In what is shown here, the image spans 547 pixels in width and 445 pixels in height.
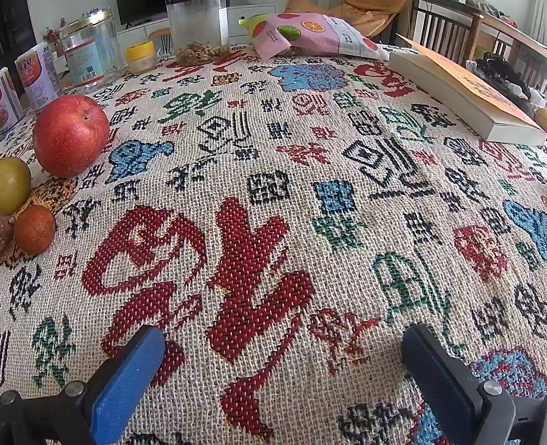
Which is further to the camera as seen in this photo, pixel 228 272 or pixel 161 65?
pixel 161 65

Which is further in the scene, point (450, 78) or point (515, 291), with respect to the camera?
point (450, 78)

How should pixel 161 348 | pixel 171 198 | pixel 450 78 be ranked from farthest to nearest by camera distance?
pixel 450 78 > pixel 171 198 > pixel 161 348

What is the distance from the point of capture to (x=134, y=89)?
306 millimetres

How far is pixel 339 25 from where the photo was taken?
341 mm

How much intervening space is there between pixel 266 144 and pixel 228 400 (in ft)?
0.53

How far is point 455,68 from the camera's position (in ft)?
0.91

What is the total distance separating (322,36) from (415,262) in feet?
1.09

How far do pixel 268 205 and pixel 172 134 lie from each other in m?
0.12

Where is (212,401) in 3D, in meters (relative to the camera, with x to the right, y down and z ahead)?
(-0.024, 0.068, 0.090)

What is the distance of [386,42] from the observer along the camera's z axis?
180.0 cm

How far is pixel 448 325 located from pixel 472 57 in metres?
1.87

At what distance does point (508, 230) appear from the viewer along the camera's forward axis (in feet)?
0.46

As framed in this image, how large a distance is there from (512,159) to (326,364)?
10.40 inches

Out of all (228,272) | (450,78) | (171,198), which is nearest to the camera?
(228,272)

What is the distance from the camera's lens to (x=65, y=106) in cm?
15.3

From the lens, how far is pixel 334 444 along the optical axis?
0.08 m

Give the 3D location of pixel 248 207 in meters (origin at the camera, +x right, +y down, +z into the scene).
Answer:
(-0.014, -0.008, 0.155)

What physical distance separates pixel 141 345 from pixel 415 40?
2.39 metres

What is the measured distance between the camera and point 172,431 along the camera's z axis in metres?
0.08

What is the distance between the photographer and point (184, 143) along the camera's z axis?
0.20 metres

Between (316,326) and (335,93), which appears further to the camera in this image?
(335,93)

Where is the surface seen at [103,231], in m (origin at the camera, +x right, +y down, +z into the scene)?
(-0.103, 0.003, 0.148)
